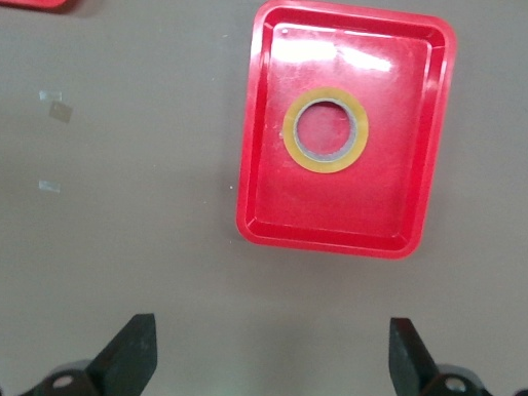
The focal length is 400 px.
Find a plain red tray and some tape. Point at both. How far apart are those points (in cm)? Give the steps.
Plain red tray: pixel (389, 60), depth ≈ 54.0 cm
Tape: pixel (333, 162), depth ≈ 54.6 cm
Offset across the image ≈ 16.0 cm
Depth offset = 54.6 − 54.0 = 0.6 cm
Total distance = √(offset across the image² + depth offset²) = √(16.0² + 0.6²) = 16.0 cm
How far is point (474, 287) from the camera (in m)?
0.610
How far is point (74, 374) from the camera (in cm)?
11.1
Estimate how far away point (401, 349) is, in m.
0.130
